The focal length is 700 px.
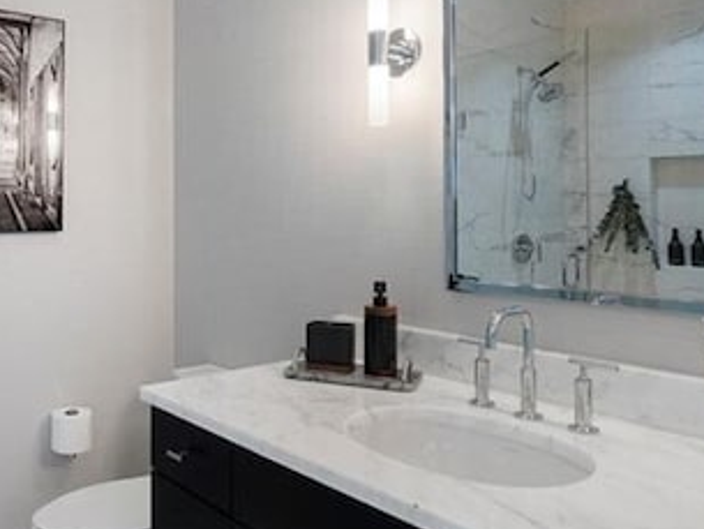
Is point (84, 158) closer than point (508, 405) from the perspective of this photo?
No

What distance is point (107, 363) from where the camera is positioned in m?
2.37

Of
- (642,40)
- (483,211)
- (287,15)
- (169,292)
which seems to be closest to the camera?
(642,40)

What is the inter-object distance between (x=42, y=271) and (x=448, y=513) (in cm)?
167

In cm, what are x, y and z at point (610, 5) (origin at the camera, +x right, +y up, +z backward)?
(49, 50, -143)

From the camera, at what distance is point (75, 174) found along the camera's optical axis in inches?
87.9

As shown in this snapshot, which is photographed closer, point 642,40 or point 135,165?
point 642,40

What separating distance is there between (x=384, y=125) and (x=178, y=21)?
1099 mm

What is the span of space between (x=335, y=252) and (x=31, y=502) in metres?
1.32

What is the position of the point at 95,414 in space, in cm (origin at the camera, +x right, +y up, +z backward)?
(-89, -52, -235)

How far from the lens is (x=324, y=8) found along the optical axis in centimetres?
195

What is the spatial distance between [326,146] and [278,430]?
932mm

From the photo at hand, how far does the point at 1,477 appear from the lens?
2.13 meters

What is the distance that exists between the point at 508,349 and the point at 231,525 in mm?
683

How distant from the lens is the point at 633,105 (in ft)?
4.65

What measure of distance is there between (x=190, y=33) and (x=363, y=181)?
1.00 meters

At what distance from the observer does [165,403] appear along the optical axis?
4.81 ft

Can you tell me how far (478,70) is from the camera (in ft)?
5.35

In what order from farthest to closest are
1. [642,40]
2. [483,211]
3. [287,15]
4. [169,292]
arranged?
[169,292], [287,15], [483,211], [642,40]

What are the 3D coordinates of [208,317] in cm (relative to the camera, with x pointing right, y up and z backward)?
(-50, -18, -240)

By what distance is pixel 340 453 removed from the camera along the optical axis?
1.19 meters

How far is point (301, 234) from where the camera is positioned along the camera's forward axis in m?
2.06

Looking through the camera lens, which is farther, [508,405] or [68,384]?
[68,384]
